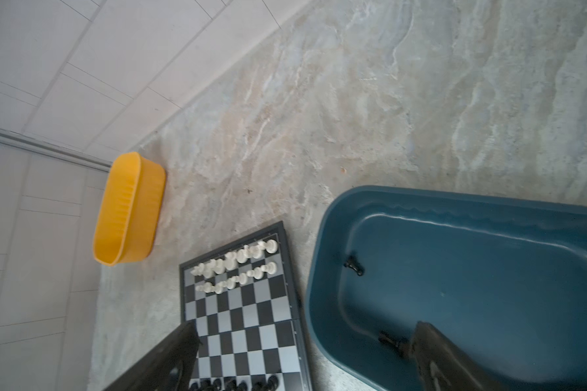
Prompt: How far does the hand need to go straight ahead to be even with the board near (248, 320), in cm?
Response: Around 15.9 cm.

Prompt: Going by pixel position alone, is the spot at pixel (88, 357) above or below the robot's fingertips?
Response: Below.

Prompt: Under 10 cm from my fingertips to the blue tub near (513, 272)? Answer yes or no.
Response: No.

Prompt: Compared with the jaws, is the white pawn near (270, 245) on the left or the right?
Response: Left.

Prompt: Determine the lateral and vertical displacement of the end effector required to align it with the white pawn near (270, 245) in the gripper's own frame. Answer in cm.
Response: Left: 4.5 cm and down: 10.0 cm.

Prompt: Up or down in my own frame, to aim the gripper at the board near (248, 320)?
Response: Down.

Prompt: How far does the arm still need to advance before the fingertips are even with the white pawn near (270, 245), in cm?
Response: Around 20.2 cm.

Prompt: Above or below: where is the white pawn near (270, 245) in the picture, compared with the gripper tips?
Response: Above.

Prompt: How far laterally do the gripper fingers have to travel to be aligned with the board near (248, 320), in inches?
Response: Left: 3.1 in.

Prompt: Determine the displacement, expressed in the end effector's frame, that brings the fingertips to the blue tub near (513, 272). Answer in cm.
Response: Right: 19.6 cm, down: 5.3 cm and forward: 9.4 cm.

